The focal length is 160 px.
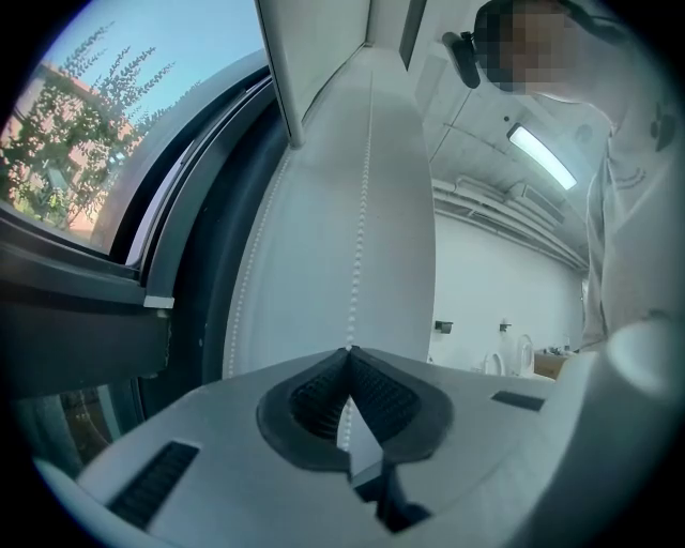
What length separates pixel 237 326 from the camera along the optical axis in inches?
6.10

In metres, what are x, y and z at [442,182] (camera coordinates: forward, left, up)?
(1.449, -1.051, 0.963)

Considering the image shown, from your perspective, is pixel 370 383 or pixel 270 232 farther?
pixel 270 232

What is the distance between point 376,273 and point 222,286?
161 millimetres

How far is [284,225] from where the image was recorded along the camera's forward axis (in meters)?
0.180

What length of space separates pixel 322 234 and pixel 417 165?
180 mm

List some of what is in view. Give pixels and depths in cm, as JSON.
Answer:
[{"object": "beads", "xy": [364, 201], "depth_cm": 18.7}]

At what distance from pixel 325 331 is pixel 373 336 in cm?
4.8

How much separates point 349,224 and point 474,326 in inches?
88.32

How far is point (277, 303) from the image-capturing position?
0.162 metres

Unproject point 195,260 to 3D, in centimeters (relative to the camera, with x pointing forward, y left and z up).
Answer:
(13.1, 15.3, 1.2)

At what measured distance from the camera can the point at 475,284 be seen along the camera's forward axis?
5.660 ft

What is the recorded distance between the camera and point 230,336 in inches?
5.97

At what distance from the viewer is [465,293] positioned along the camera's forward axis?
169.7 centimetres

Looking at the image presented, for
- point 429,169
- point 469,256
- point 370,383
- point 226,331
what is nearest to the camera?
point 370,383

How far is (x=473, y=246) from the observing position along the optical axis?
72.33 inches

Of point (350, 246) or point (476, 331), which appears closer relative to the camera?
point (350, 246)

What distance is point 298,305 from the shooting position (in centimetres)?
16.2
